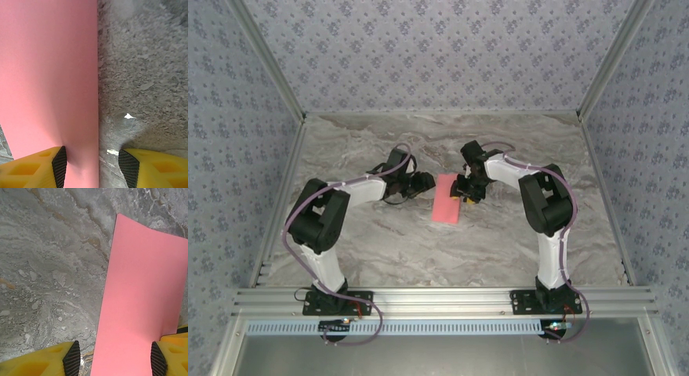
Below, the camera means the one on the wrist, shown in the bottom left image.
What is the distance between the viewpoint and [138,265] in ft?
0.496

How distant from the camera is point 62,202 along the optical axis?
110mm

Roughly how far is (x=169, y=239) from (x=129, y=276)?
0.062m

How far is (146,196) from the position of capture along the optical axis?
0.147m

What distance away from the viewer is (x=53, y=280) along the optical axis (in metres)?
0.113

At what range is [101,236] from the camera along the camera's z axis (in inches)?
5.03

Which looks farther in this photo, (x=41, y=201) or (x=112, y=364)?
(x=112, y=364)

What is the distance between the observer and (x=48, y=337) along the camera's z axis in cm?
11.6

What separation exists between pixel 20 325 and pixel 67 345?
36mm

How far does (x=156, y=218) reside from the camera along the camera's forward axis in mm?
157

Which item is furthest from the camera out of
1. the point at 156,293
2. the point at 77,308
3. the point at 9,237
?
the point at 156,293

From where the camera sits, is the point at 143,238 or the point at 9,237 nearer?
the point at 9,237

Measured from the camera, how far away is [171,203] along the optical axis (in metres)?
0.166

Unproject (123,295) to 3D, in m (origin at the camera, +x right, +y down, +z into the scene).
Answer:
(0.024, 0.011, 0.146)

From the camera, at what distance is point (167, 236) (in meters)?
0.169

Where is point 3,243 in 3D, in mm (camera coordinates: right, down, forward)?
(-45, -19, 96)

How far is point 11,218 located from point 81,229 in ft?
0.133

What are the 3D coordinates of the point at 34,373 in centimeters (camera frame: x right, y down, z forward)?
(-2.4, 3.6, 7.5)

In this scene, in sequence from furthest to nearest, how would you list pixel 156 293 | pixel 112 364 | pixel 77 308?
pixel 156 293
pixel 112 364
pixel 77 308

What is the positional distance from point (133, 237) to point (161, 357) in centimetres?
9.8

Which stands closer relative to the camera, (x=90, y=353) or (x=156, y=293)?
(x=90, y=353)

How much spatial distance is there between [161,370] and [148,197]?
132 mm

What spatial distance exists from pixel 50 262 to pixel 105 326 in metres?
0.064
